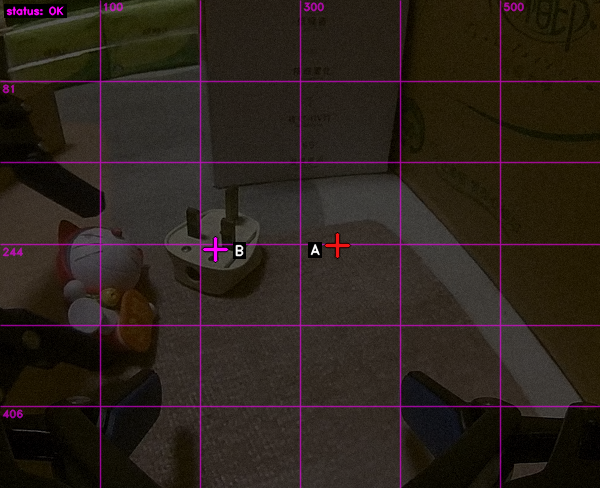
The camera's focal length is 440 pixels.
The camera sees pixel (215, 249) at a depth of 22.9cm.
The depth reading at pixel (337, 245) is 26.4cm.
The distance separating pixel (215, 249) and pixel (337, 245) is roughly 7.5cm.
